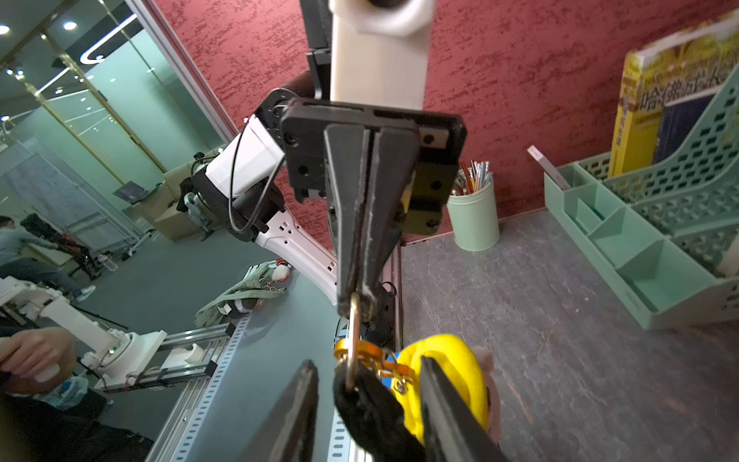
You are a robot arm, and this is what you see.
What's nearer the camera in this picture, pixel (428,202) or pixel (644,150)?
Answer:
pixel (428,202)
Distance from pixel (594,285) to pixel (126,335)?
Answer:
~122.4 centimeters
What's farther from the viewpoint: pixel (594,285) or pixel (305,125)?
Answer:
pixel (594,285)
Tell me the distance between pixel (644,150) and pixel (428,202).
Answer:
~61.6 centimeters
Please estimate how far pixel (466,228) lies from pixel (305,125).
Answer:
~53.9 centimeters
